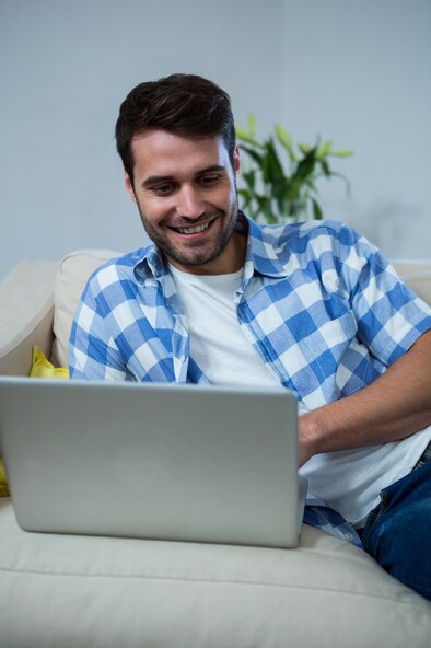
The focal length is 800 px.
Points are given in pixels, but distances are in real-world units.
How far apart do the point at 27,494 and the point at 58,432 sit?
122 millimetres

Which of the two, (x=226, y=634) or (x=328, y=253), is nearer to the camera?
(x=226, y=634)

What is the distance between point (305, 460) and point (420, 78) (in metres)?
2.19

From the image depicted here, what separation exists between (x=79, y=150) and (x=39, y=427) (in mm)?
2208

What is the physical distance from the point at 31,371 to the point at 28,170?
1.57m

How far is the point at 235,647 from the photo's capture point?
106 cm

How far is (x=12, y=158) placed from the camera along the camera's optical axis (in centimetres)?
299

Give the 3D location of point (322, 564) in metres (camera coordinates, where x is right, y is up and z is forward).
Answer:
(0.15, -0.33, 1.11)

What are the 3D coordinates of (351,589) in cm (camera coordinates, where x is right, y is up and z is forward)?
(18, -36, 108)

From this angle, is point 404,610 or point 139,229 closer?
point 404,610

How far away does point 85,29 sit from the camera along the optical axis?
2974 mm

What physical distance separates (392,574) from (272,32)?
2.53 metres

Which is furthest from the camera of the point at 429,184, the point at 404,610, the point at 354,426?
the point at 429,184

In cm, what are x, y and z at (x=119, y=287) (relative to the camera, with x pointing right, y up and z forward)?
(-17, 7, 147)

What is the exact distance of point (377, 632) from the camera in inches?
41.0

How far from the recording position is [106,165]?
3.08 m

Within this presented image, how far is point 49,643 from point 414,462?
65 cm

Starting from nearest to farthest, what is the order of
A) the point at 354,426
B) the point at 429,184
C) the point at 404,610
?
the point at 404,610 → the point at 354,426 → the point at 429,184

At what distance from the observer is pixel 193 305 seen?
4.85 ft

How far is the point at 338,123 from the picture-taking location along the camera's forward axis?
10.3ft

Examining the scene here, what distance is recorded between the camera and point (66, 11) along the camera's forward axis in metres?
2.94

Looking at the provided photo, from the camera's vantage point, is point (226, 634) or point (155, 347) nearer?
point (226, 634)

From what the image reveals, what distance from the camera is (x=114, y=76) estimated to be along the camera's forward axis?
119 inches
